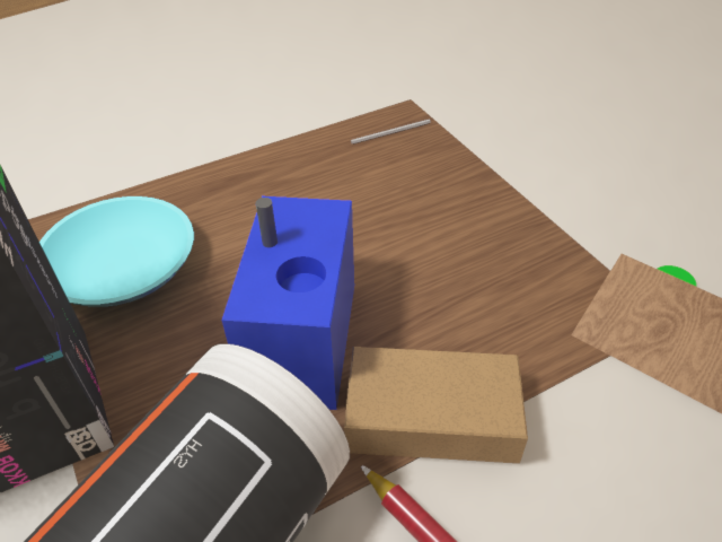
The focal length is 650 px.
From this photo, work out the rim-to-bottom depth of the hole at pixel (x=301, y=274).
10 mm
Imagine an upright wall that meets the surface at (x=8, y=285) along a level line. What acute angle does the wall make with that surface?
0 deg
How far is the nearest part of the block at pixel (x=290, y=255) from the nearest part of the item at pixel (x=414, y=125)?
130 mm
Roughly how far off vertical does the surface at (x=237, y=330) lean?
0 deg
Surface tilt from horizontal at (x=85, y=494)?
32 deg
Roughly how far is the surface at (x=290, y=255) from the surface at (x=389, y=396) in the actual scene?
74 mm
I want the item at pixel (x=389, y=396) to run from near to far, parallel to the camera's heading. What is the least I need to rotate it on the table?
85 deg
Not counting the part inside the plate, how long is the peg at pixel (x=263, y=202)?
23 mm
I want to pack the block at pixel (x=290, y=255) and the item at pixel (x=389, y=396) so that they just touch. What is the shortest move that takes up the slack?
6 mm
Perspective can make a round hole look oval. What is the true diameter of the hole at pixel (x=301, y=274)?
21 mm
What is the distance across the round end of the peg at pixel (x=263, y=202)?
7 mm
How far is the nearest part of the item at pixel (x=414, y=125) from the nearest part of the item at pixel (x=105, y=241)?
131 mm
